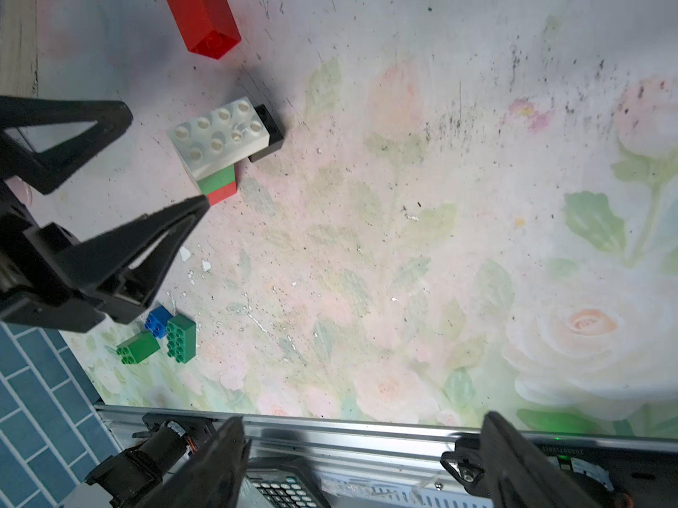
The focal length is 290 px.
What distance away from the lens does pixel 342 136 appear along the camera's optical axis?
0.250 metres

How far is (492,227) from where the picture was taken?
0.728 feet

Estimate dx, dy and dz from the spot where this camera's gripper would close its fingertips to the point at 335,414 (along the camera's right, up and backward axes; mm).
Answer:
(-10, -143, -276)

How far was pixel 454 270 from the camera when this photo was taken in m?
0.245

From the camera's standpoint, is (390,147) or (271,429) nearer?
(390,147)

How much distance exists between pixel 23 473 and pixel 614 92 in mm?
1029

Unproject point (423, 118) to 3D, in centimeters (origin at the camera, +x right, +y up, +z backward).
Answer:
(6.6, 9.6, -21.9)

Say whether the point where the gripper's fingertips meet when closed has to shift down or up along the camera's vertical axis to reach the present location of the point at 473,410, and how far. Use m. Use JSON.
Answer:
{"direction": "down", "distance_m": 0.097}

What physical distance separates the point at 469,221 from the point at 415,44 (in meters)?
0.128

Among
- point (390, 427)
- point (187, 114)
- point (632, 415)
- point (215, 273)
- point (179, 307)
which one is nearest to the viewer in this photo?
point (632, 415)

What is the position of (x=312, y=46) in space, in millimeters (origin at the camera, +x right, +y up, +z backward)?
(-20, 156, -237)

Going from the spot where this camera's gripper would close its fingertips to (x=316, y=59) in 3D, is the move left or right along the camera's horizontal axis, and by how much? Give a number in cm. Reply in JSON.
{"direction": "left", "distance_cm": 2.4}

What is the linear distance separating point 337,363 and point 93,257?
0.817ft

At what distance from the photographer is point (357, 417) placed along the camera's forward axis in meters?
0.354

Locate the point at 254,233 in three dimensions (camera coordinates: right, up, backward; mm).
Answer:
(-92, 21, -325)

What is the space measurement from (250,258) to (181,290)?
14.6cm

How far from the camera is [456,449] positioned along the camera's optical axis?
289mm

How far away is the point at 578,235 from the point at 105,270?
30.7 centimetres

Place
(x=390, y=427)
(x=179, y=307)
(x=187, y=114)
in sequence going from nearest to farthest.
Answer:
(x=187, y=114) < (x=390, y=427) < (x=179, y=307)

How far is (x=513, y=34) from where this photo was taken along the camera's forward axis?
182mm

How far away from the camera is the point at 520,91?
18.9 centimetres

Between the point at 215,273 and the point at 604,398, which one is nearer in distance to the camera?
the point at 604,398

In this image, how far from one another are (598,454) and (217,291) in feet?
1.434

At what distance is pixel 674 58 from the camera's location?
155 millimetres

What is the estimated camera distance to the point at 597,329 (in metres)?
0.212

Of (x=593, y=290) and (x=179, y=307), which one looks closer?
(x=593, y=290)

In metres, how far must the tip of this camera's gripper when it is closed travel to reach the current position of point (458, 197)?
0.186
